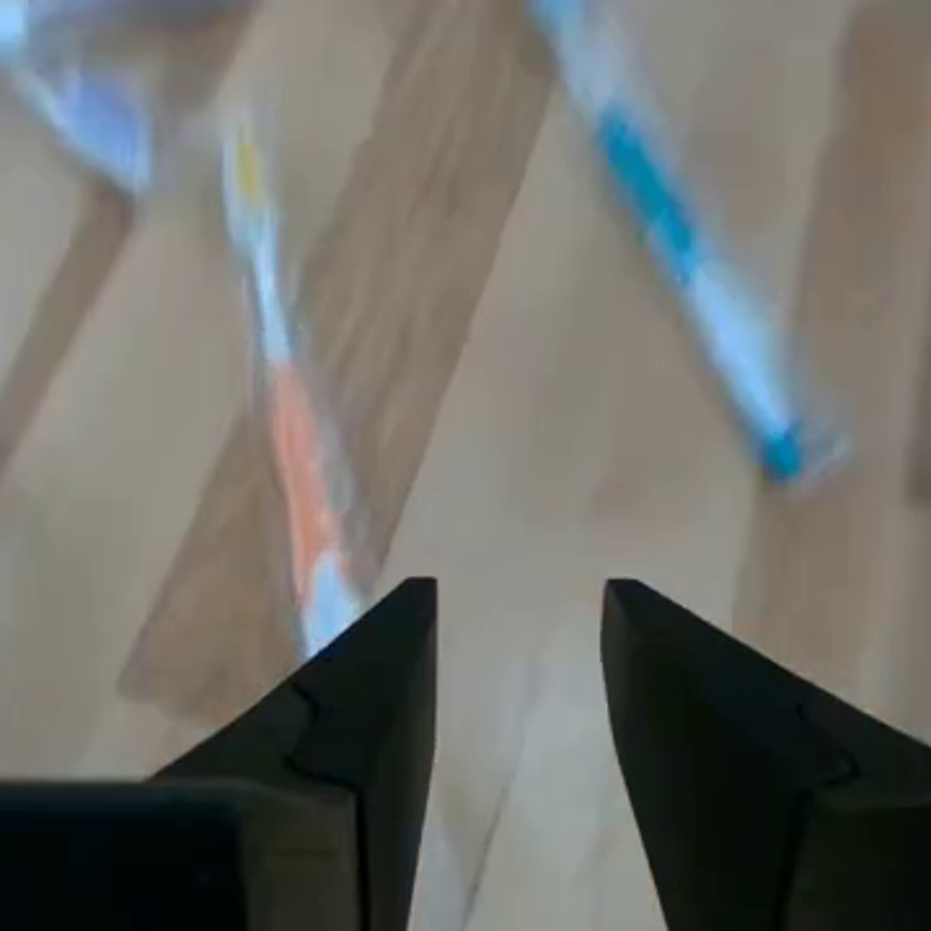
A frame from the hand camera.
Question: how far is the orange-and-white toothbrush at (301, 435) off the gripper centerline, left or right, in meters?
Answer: left by 0.045 m

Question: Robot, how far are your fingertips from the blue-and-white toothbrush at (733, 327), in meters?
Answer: roughly 0.155 m

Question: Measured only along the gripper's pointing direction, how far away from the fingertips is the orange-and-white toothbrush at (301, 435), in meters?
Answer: roughly 0.102 m

